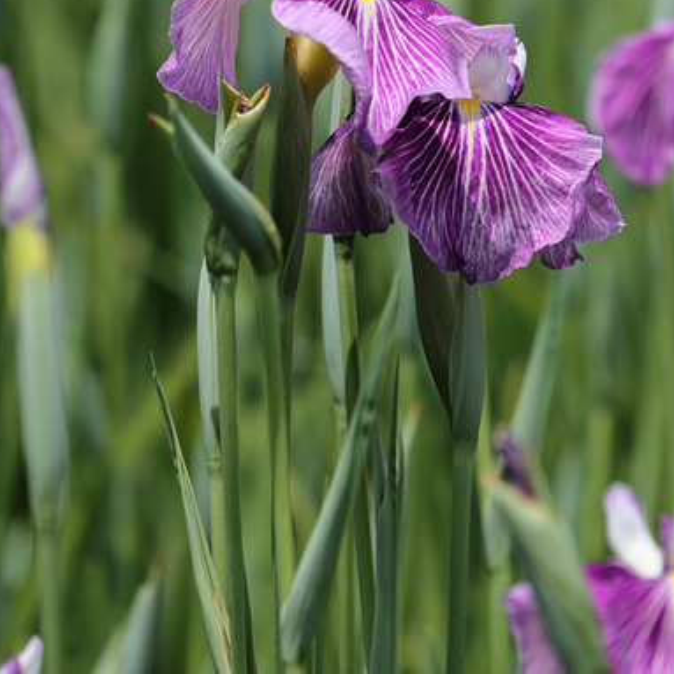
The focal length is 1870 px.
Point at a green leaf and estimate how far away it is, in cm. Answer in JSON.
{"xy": [337, 498], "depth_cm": 52.2}
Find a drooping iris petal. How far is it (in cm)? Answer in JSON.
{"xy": [486, 182], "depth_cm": 54.4}
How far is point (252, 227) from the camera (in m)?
0.510
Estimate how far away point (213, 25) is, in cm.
57.8
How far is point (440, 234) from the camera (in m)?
0.531
